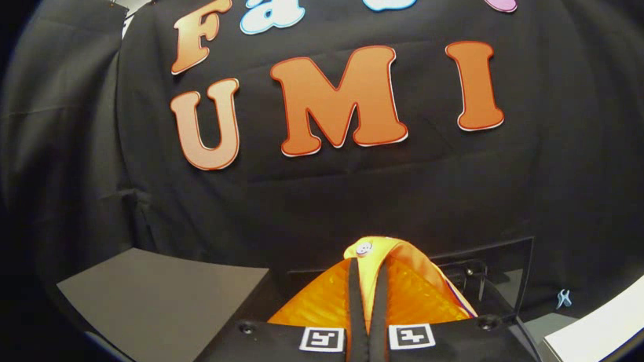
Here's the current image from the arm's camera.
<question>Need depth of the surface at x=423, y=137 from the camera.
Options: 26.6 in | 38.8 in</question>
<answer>26.6 in</answer>
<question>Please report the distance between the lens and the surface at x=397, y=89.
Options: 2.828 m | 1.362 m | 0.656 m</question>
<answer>0.656 m</answer>
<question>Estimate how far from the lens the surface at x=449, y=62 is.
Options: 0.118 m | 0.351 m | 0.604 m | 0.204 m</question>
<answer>0.604 m</answer>
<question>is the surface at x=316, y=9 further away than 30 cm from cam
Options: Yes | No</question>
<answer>Yes</answer>
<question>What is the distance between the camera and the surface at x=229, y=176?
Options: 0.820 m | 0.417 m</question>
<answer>0.820 m</answer>
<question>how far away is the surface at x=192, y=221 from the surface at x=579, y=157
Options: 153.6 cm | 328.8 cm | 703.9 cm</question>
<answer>153.6 cm</answer>
